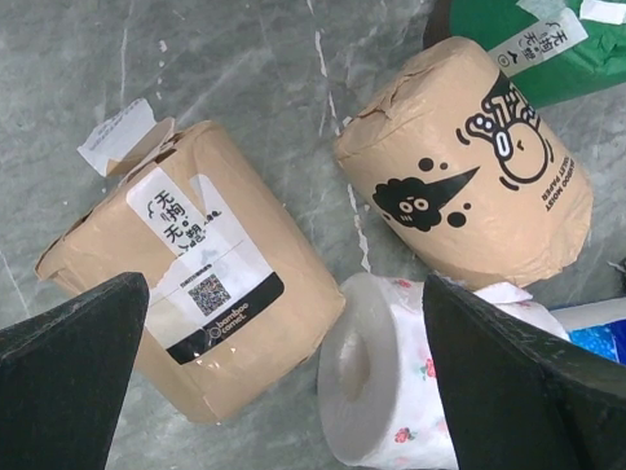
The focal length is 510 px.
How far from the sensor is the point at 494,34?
0.287m

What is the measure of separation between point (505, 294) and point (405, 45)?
0.186 m

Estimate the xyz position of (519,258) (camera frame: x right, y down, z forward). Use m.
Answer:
(0.114, 0.013, 0.281)

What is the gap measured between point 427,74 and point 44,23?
8.74 inches

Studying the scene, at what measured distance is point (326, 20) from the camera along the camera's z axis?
1.108 feet

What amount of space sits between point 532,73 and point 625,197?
198mm

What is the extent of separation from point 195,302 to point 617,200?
361 millimetres

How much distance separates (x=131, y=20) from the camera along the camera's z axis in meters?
0.302

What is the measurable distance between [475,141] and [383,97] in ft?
0.179

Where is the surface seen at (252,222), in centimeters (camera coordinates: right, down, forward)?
(-2.8, -0.6, 23.8)

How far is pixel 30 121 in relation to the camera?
28.9cm

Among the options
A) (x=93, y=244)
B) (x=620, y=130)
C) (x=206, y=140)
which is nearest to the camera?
(x=93, y=244)

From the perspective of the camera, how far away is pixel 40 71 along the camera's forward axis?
289mm

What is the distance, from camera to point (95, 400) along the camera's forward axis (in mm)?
105

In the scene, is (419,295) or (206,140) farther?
(419,295)

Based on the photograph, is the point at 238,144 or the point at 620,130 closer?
the point at 238,144

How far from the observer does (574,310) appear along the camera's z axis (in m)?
0.338

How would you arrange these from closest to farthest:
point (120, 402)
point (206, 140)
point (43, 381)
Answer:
point (43, 381) < point (120, 402) < point (206, 140)

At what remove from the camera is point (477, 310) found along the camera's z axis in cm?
11.9

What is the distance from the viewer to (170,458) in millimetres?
322

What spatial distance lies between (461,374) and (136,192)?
0.153 metres

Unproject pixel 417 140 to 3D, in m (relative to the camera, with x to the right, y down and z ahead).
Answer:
(0.053, -0.048, 0.258)

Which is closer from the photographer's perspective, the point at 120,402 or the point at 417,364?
the point at 120,402
